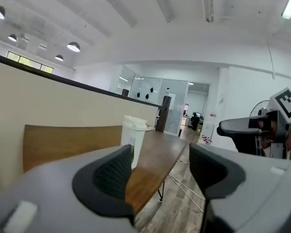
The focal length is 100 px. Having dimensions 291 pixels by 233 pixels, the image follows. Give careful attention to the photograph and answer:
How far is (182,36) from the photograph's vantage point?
1807 mm

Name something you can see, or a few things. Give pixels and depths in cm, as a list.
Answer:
- bottle (134, 137): 33.8 cm

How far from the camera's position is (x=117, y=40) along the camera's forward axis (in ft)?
10.197

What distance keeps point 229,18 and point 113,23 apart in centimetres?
362.9

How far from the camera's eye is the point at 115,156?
7.5cm

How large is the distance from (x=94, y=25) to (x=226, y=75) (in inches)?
179.72

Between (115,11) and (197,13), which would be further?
(115,11)

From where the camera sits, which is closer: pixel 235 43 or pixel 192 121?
pixel 235 43

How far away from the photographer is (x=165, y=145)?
684 mm

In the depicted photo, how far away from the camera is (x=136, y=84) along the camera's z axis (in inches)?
178.03

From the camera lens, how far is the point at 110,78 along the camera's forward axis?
3342mm

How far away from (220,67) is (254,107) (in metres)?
1.152

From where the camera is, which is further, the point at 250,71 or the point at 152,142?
the point at 250,71

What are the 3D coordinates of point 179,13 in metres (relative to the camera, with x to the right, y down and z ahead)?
(0.799, -2.719, 1.638)

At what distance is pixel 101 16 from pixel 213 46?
3.638 meters

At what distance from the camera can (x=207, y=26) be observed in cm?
145.3

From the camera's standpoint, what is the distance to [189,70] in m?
3.259

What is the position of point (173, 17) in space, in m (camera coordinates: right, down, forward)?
(0.690, -2.780, 1.847)
